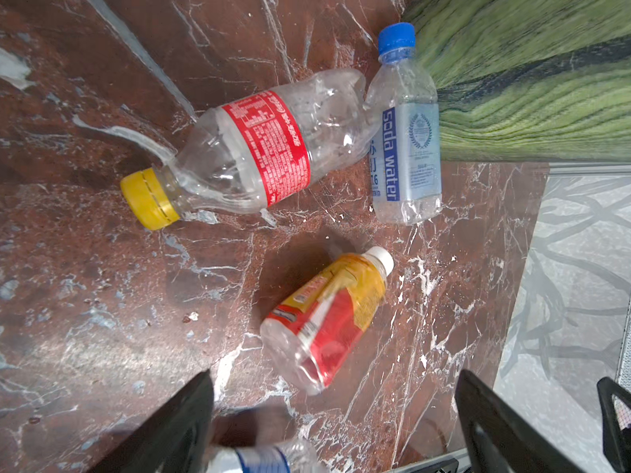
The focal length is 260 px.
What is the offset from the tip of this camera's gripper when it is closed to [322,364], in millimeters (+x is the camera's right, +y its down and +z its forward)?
(-1, 30, 85)

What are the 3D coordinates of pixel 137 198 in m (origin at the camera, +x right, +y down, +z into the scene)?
(-0.089, -0.018, 0.141)

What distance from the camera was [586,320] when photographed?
1.941 feet

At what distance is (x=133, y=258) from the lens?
16.7 cm

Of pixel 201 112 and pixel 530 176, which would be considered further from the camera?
pixel 530 176

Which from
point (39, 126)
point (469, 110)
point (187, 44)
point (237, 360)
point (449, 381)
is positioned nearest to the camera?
point (39, 126)

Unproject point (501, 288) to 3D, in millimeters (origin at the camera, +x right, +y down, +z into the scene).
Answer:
(429, 112, 580)

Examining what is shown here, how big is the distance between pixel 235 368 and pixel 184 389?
141 millimetres

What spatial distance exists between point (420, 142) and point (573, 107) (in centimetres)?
10.7

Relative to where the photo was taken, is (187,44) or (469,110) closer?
(187,44)

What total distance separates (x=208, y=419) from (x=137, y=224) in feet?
0.390

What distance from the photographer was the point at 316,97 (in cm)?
16.0

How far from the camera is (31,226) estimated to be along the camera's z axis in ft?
0.463

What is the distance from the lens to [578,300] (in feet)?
2.014

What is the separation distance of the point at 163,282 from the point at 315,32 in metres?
0.212

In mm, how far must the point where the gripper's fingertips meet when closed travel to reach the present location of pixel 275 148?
114

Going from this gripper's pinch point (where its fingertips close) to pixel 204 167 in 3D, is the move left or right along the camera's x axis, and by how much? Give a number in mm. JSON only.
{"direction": "left", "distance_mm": 65}

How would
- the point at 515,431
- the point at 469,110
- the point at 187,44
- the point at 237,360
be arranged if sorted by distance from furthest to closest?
the point at 469,110, the point at 237,360, the point at 187,44, the point at 515,431

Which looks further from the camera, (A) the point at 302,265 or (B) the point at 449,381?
(B) the point at 449,381

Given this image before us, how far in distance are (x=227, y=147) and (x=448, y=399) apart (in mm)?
548

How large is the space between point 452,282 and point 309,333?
1.106 ft

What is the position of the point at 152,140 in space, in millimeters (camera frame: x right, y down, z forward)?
(-96, -53, 165)

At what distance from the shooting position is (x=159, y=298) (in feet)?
0.583

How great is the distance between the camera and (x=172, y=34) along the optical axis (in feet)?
0.536

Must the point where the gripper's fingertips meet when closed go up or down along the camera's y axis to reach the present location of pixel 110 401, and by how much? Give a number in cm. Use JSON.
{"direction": "down", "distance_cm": 4.2}

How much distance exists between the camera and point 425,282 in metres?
0.372

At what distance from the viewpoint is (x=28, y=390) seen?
5.85 inches
